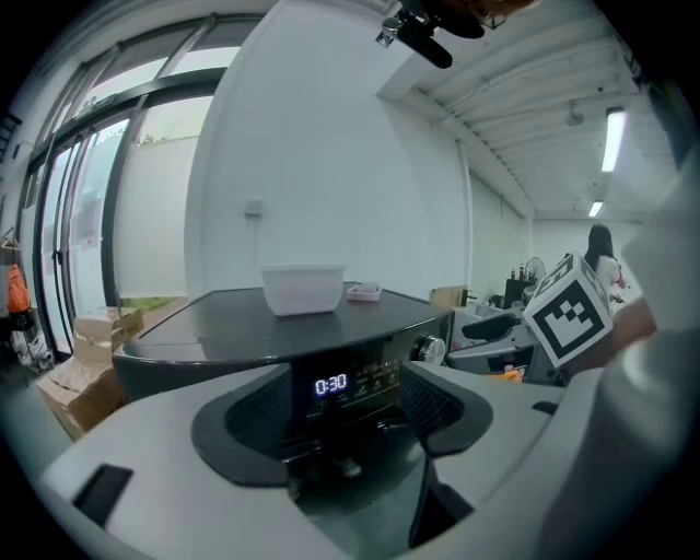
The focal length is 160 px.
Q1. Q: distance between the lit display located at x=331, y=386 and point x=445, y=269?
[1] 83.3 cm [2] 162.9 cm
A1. [2]

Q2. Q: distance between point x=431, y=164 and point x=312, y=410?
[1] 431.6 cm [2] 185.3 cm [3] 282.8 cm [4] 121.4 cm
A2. [2]

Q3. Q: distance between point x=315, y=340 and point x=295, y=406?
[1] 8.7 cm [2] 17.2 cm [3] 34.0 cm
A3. [1]

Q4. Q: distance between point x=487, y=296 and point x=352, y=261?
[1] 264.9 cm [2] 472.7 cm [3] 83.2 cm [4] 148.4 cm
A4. [1]

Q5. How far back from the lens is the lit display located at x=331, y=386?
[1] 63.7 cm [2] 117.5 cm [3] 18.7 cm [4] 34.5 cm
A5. [3]

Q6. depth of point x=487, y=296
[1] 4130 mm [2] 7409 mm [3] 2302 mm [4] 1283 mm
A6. [3]

